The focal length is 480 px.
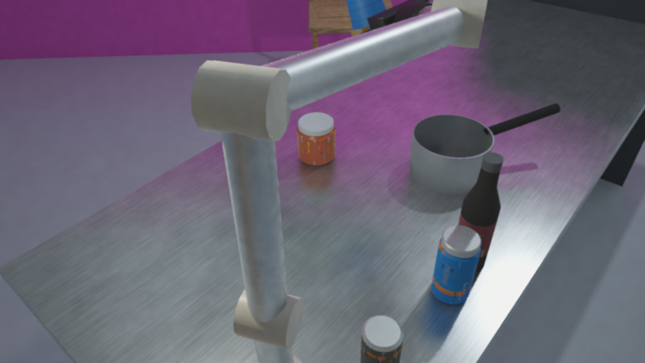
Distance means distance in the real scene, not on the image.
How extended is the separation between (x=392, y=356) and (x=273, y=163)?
12.57 inches

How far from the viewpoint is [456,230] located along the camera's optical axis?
754mm

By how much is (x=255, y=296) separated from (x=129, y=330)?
1.190 feet

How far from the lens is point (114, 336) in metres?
0.768

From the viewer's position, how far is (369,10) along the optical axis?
2.795ft

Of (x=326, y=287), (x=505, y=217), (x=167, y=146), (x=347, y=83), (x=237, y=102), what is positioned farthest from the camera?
(x=167, y=146)

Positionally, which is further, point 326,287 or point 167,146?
point 167,146

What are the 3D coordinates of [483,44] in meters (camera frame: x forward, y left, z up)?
(1.606, -0.537, 0.458)

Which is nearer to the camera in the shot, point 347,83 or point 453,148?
point 347,83

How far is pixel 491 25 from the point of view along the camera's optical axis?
173.0cm

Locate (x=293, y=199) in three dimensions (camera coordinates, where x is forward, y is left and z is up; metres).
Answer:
(1.018, 0.062, -0.037)

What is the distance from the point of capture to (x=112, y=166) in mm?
2247

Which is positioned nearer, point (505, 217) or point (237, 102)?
point (237, 102)

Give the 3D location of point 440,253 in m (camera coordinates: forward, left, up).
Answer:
(0.750, -0.185, -0.112)

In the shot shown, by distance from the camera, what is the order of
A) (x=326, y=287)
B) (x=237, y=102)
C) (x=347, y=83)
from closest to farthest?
1. (x=237, y=102)
2. (x=347, y=83)
3. (x=326, y=287)

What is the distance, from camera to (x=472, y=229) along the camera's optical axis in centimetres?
78.9

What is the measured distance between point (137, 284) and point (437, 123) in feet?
2.333

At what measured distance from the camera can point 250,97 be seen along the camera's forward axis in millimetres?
377

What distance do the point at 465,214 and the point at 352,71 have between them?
0.411 metres

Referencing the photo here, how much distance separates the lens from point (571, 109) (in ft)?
4.169

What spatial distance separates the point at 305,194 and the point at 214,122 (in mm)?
638

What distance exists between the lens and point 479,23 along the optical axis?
23.63 inches

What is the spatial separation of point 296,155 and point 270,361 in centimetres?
60.9
